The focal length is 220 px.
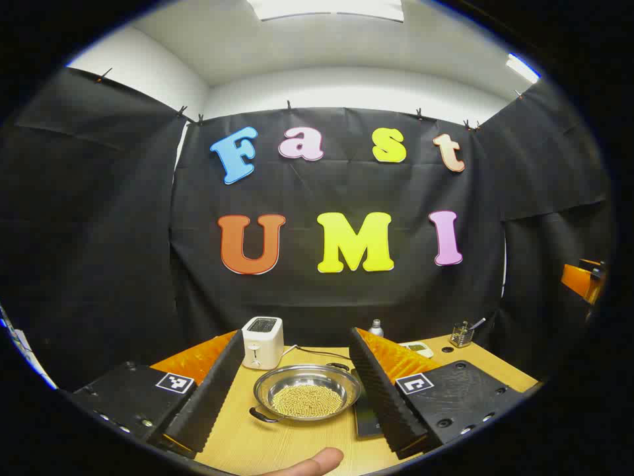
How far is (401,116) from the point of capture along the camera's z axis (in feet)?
3.567

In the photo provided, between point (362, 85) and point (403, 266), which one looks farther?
point (362, 85)

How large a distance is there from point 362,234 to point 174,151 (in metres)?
1.170

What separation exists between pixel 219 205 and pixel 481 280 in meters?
1.372

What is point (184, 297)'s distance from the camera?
84.0 centimetres

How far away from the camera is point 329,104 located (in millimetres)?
1277

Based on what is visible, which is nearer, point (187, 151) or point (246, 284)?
point (246, 284)

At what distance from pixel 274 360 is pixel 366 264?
606 mm

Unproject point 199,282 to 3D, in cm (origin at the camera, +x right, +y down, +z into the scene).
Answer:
(-54.9, 23.8, 86.4)

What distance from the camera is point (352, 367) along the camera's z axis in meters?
0.580

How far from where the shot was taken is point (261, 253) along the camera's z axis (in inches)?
36.39

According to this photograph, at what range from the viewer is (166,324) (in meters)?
0.725

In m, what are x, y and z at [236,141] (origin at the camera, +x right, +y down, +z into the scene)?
(-0.450, -0.636, 1.033)

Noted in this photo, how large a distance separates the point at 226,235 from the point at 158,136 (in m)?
0.804

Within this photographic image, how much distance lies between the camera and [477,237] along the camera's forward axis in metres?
0.861

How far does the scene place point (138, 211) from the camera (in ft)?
2.309

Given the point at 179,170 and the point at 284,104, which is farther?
the point at 284,104

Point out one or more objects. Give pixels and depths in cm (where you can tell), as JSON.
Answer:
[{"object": "steel pot", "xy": [306, 393], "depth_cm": 43.5}, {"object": "white toaster", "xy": [263, 342], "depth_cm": 54.6}, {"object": "wooden table", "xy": [251, 443]}, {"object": "small bottle", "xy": [375, 327], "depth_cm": 63.1}]
